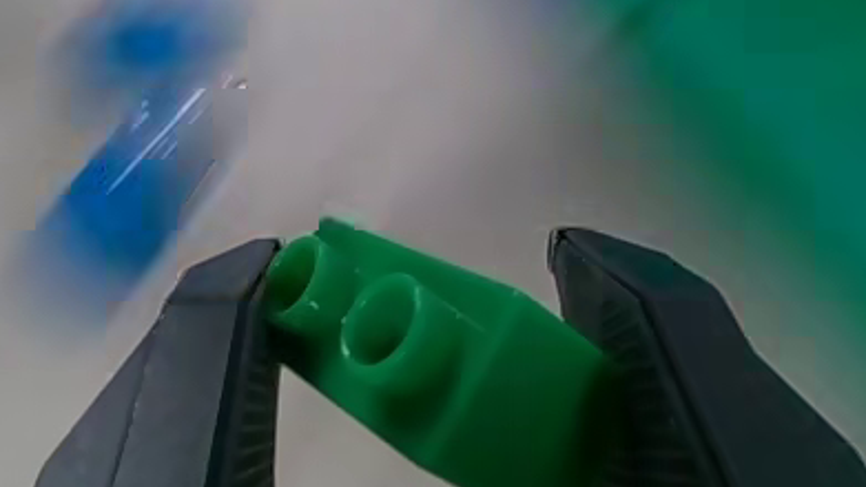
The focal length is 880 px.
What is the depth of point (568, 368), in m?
0.074
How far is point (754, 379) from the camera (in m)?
0.068
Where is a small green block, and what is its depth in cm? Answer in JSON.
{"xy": [441, 368], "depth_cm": 7.3}
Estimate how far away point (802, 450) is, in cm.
6.2
